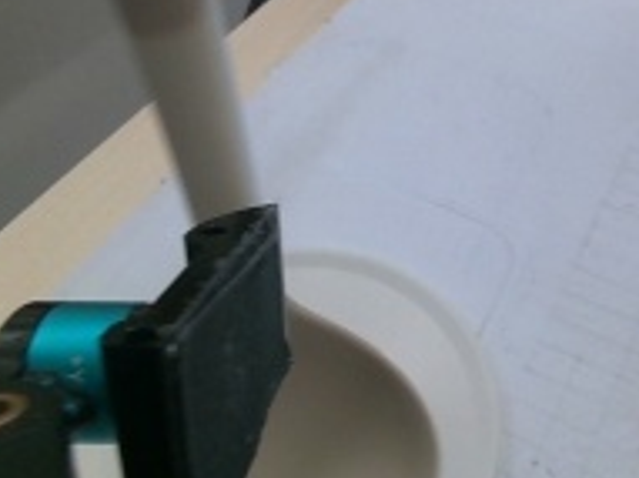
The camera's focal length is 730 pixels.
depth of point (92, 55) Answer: about 1632 millimetres
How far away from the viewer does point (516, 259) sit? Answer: about 436 millimetres
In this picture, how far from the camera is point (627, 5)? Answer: about 597 millimetres
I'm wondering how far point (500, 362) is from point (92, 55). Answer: about 1440 millimetres
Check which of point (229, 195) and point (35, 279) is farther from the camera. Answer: point (35, 279)
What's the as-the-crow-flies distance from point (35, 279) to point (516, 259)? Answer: about 287 millimetres
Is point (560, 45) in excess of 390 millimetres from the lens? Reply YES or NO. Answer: YES
